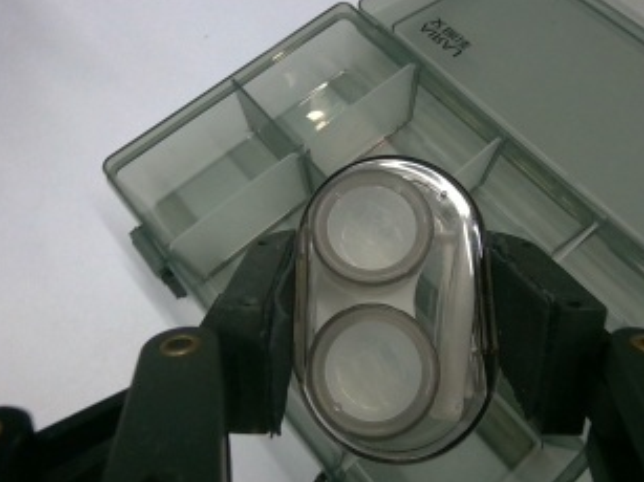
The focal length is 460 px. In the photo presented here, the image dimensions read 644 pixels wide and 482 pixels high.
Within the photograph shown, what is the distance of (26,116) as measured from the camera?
249 millimetres

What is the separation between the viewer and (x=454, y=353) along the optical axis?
0.277 feet

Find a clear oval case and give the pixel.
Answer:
(391, 307)

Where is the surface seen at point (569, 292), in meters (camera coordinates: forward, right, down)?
(0.069, 0.039, 0.008)

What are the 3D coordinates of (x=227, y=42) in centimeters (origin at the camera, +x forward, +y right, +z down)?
(25.6, -5.2, -11.0)

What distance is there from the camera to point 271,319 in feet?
0.237

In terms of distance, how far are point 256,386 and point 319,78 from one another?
19.4cm

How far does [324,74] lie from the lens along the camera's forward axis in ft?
0.762

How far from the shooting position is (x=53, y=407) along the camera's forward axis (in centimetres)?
19.6

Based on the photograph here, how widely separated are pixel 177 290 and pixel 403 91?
0.130 meters

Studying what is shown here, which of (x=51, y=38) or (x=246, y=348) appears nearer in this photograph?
(x=246, y=348)

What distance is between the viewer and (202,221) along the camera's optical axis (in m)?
0.171

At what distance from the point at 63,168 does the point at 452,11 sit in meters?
0.216

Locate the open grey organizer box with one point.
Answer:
(223,198)

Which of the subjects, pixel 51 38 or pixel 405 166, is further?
pixel 51 38

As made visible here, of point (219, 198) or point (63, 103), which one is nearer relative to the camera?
point (219, 198)

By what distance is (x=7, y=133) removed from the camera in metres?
0.246

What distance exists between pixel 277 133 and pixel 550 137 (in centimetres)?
12.9

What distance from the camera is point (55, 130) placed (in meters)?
0.244
